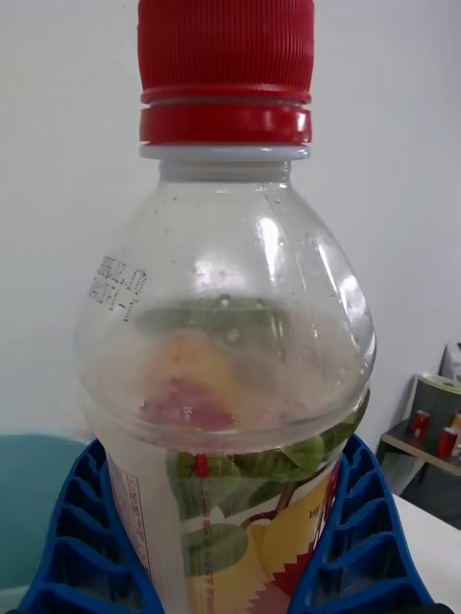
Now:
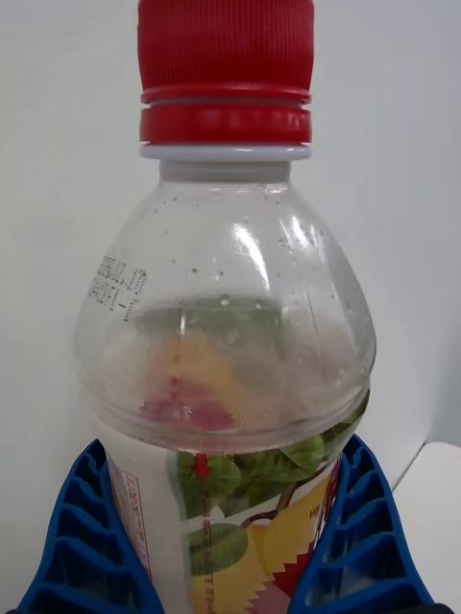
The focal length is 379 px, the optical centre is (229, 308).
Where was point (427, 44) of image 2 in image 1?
[346, 195]
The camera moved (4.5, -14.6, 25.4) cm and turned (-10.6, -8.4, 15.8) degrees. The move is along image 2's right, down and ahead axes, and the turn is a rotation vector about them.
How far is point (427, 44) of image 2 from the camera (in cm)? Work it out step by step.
Same point in image 1: (346, 195)
Lens distortion: small
Without the rotation = (346, 195) rotated by (10.6, 8.4, -15.8) degrees = (371, 64)
Parallax in x = 371 − 427 = -56 px
Pixels from centre = 371 − 229 = 142 px
Depth = (focal length × move right − pixels from centre × move ahead) / parallax = (379 × 4.5 − 142 × 25.4) / (-56) = (1705.5 − 3606.8) / (-56) = -1901.3 / (-56) = 34.0 cm
